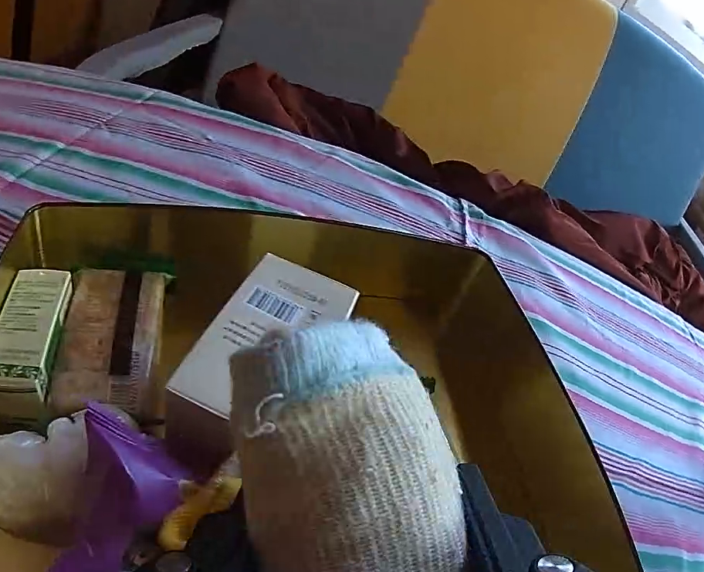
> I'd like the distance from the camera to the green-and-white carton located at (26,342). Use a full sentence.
From the viewpoint of this photo, the green-and-white carton located at (26,342) is 6.7 in away.
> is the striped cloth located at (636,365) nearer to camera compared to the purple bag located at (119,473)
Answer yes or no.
no
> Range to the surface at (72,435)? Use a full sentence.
Seen from the camera, the surface at (72,435) lies at a depth of 5.5 in.
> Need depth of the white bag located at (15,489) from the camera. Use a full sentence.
Seen from the camera, the white bag located at (15,489) lies at a depth of 4.9 in.
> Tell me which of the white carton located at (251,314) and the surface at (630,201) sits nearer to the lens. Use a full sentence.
When the white carton located at (251,314) and the surface at (630,201) are compared by distance to the camera, the closer is the white carton located at (251,314).
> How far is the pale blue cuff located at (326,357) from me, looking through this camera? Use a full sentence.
Relative to the camera, the pale blue cuff located at (326,357) sits at a depth of 3.7 in.
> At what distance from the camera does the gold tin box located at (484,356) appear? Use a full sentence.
In camera coordinates, the gold tin box located at (484,356) has a depth of 11.2 in.
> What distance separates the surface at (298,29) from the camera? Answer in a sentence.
The distance from the camera to the surface at (298,29) comes out to 33.8 in.
